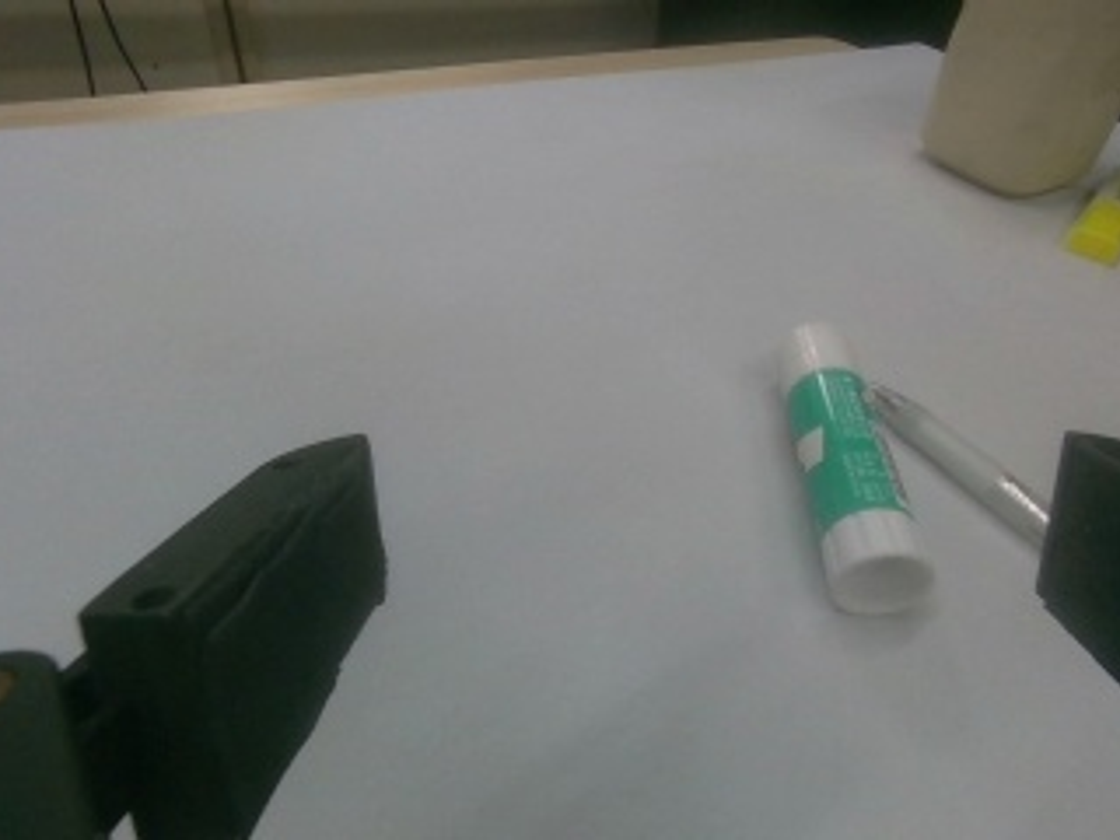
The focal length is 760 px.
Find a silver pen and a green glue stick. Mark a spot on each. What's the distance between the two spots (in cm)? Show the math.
Silver pen: pixel (1009, 498), depth ≈ 22.0 cm
Green glue stick: pixel (876, 568), depth ≈ 18.0 cm
Offset across the image ≈ 5.3 cm
Depth offset = 22.0 - 18.0 = 4.0 cm
Straight-line distance = sqrt(offset across the image^2 + depth offset^2) = sqrt(5.3^2 + 4.0^2) = 6.6 cm
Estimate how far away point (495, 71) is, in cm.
53.5
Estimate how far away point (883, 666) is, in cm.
18.4
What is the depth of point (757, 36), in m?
1.490
